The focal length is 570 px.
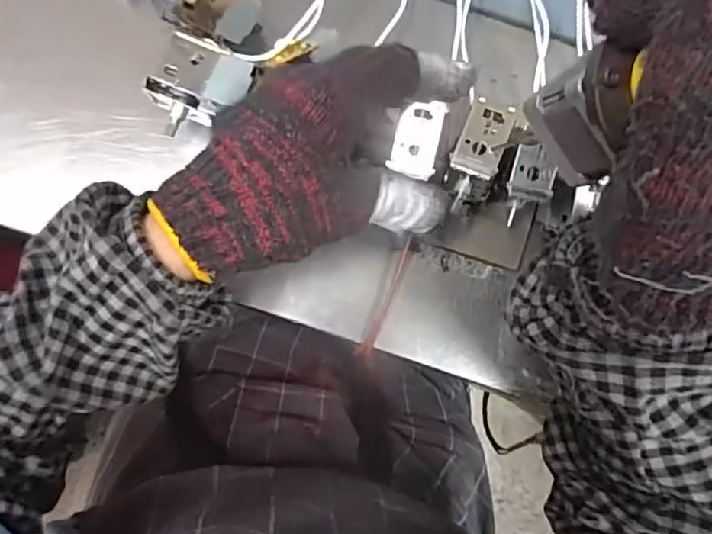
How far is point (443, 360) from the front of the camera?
14.10 inches

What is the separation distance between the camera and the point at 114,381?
0.902 feet

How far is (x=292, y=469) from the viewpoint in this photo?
0.399 metres

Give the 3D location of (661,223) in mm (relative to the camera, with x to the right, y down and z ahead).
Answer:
(83, -12, 158)

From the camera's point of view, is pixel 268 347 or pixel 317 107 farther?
pixel 268 347

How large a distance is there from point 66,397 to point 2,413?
0.036 meters

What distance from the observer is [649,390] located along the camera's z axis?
0.225m

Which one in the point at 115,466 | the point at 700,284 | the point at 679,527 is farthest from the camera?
the point at 115,466

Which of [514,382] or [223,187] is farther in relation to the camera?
[514,382]

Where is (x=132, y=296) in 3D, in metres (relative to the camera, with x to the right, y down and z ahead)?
(-0.096, 0.013, 0.245)

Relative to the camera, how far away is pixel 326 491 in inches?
14.61

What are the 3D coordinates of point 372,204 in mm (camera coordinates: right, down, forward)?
(8, -30, 272)

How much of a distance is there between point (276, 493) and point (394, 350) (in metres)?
0.111

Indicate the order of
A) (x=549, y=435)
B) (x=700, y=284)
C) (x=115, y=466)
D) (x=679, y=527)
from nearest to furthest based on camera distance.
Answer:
(x=700, y=284)
(x=679, y=527)
(x=549, y=435)
(x=115, y=466)

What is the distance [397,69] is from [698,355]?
0.169m

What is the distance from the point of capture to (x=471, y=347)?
0.360m

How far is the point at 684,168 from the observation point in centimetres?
14.4

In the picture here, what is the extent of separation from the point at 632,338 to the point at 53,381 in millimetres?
241

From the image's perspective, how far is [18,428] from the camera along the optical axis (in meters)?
0.268

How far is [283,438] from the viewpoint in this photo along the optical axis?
47.3cm

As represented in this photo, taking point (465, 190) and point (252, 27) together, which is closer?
point (465, 190)

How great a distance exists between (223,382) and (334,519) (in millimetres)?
227

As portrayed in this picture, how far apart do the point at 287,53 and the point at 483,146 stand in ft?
0.409
